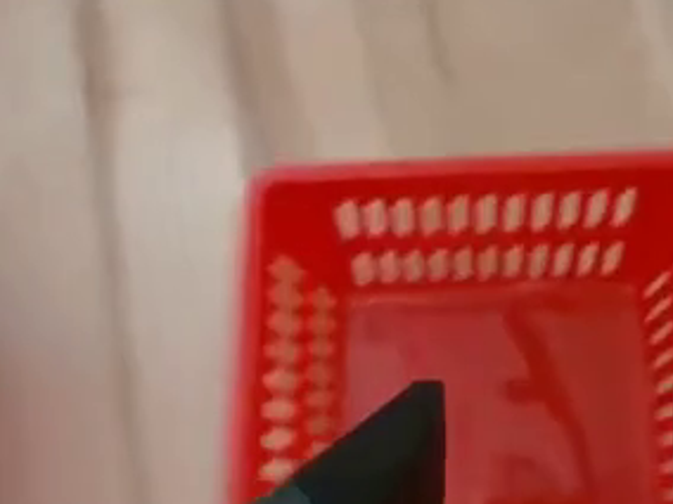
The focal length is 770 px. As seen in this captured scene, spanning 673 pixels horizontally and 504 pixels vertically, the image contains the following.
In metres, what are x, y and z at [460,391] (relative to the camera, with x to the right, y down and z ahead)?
(0.036, 0.041, 0.220)

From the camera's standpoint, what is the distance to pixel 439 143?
0.251 metres

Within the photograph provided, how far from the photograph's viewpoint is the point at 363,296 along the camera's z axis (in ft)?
0.761

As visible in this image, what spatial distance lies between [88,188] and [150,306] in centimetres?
4.7

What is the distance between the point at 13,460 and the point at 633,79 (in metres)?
0.224

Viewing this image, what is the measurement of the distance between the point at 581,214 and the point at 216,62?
0.143 metres

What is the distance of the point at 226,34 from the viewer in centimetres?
28.0

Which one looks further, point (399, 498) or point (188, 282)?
point (188, 282)

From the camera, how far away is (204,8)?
0.285 metres

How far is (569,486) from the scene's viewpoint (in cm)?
20.4

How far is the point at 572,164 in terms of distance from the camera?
0.178 m

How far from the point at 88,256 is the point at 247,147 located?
5.9cm

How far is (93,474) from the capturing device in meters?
0.232

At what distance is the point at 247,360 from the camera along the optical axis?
17.9 centimetres

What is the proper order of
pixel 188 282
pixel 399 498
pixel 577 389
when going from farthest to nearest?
pixel 188 282 → pixel 577 389 → pixel 399 498

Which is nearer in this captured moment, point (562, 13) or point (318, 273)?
point (318, 273)

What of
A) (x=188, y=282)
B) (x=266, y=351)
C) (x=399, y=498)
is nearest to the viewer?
(x=399, y=498)

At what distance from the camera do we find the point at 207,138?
0.266m

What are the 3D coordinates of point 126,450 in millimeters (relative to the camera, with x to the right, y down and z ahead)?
(-59, 57, 233)

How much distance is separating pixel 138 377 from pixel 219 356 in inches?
0.95

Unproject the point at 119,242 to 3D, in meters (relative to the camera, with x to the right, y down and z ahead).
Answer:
(-0.066, -0.003, 0.258)

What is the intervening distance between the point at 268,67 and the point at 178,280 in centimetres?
7.9

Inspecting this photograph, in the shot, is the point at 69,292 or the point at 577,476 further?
the point at 69,292
